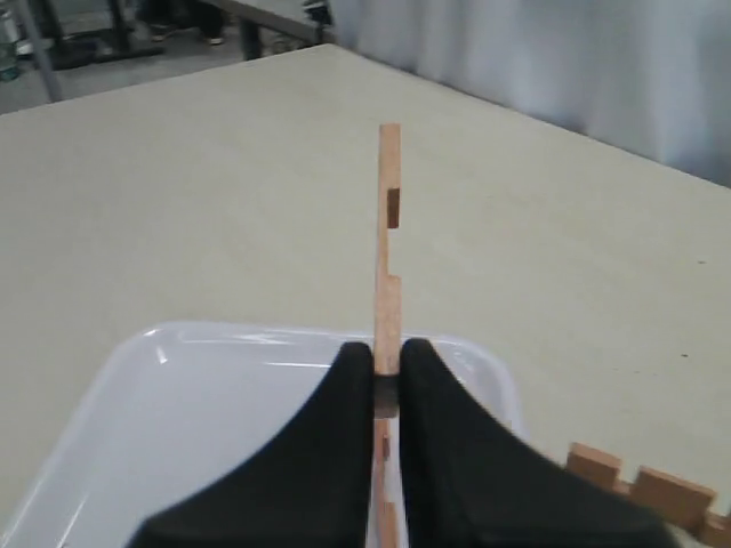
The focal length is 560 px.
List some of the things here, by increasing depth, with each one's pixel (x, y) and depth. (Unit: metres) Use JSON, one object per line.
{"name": "brown wooden block", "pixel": [683, 504], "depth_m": 0.209}
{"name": "brown wooden block", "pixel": [600, 468], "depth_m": 0.213}
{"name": "white plastic tray", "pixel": [175, 408], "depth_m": 0.262}
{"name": "white curtain", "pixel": [651, 79], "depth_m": 0.428}

